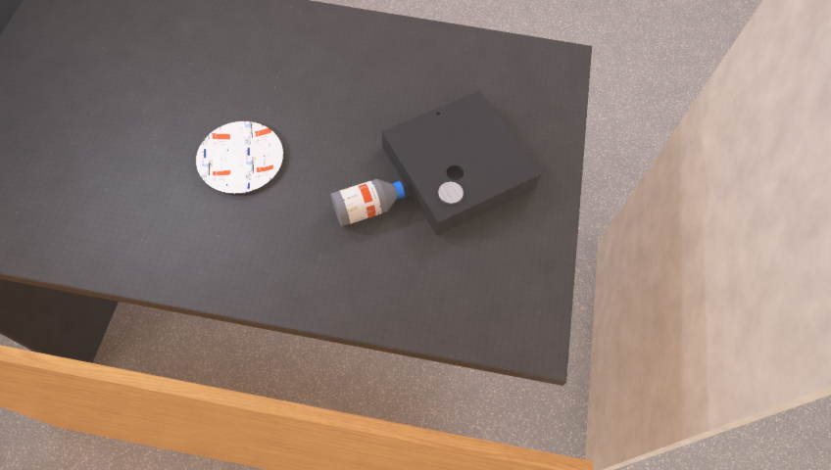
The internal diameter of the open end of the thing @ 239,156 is 0.156 meters.
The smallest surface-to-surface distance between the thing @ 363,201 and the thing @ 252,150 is 0.120 meters.
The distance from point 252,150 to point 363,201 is 0.264 meters.
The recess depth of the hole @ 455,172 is 0.016 meters.
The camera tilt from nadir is 26°.
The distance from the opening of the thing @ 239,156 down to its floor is 0.012 meters.
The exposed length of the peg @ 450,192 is 0.006 meters.
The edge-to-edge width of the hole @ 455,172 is 0.031 meters.
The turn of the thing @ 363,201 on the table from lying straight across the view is 21°.
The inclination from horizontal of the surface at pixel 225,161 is 0°.
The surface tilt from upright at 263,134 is 67°.
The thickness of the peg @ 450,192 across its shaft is 0.043 meters.
